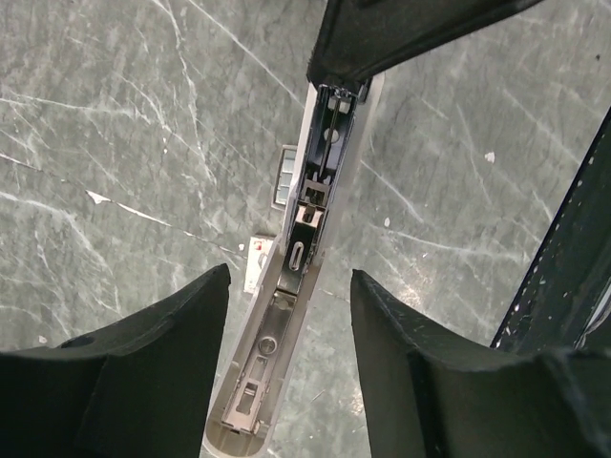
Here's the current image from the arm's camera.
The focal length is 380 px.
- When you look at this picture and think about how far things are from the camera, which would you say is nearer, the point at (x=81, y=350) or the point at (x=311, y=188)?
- the point at (x=81, y=350)
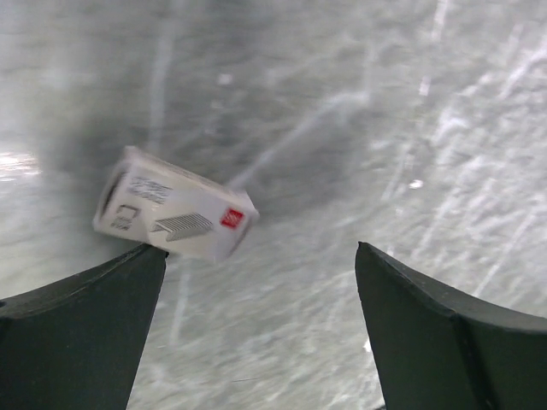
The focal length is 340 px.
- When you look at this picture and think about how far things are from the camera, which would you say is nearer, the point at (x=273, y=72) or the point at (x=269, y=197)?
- the point at (x=273, y=72)
